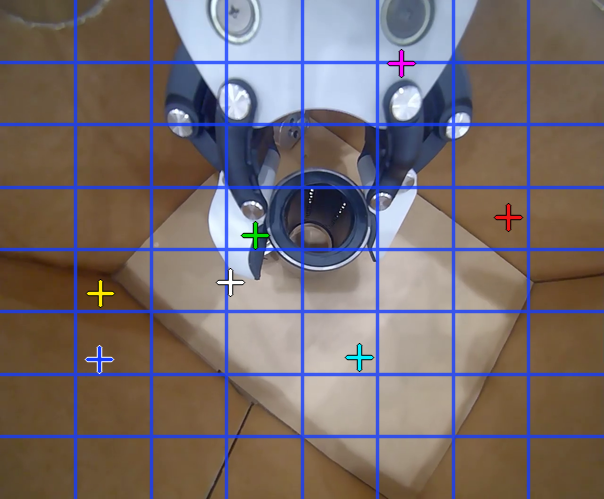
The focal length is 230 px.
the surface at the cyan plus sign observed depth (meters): 0.17
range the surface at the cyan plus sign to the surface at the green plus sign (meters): 0.13
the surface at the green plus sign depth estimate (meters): 0.09
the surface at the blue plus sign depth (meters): 0.09
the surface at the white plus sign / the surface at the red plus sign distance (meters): 0.21
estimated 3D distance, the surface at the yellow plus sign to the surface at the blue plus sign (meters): 0.06
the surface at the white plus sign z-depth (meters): 0.17
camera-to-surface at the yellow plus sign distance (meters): 0.14
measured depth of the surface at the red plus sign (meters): 0.16
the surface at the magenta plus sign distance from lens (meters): 0.05
